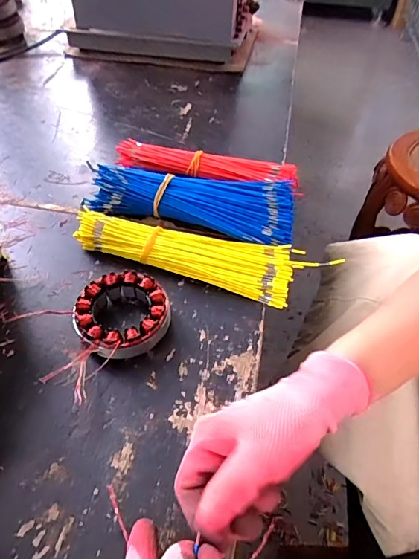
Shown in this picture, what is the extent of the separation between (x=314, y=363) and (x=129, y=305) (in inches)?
8.17

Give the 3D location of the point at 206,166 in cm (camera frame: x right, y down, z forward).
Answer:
(-0.5, -14.9, 56.4)

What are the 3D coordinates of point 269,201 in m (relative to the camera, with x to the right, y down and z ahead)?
(0.068, -0.091, 0.498)

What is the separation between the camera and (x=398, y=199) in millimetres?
934

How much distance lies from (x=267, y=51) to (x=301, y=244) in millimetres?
575

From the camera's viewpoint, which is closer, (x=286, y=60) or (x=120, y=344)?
(x=120, y=344)

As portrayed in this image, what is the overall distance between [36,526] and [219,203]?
0.36 m

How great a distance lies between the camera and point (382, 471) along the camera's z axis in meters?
0.42

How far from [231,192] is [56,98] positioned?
0.41m

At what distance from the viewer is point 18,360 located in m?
0.39

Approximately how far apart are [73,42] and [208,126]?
14.35 inches

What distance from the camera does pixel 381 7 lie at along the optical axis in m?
2.17

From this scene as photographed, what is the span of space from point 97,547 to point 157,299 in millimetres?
205

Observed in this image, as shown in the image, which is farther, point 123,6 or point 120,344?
point 123,6

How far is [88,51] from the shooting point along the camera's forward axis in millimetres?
821

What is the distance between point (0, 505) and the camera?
30.8cm

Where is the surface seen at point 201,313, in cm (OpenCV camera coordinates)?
(-0.9, 3.4, 42.7)

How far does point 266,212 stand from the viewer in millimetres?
493

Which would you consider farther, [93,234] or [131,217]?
[131,217]

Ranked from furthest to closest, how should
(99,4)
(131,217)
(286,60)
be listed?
1. (99,4)
2. (286,60)
3. (131,217)

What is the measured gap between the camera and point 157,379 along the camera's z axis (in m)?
0.38

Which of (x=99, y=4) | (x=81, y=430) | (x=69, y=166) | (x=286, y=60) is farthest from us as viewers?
(x=99, y=4)

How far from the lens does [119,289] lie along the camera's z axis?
42.2cm
